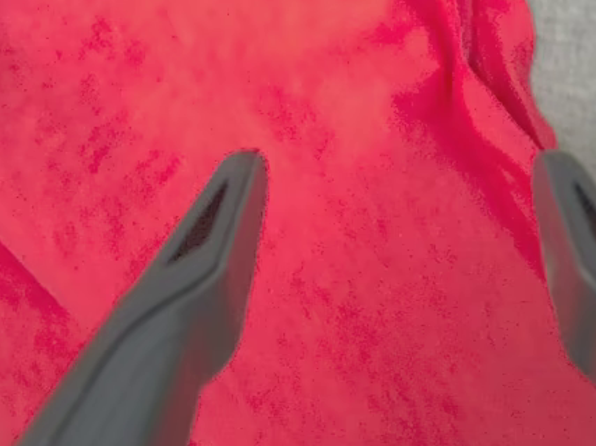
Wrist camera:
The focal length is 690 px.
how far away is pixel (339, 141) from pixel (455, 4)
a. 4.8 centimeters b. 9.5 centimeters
a
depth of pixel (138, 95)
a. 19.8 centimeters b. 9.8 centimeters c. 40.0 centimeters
a
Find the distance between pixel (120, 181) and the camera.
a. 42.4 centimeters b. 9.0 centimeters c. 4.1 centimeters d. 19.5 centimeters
d
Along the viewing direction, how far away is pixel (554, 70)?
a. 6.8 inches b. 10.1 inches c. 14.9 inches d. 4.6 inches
a
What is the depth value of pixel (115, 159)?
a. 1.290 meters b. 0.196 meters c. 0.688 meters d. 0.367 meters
b
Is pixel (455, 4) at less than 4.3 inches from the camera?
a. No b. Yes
a
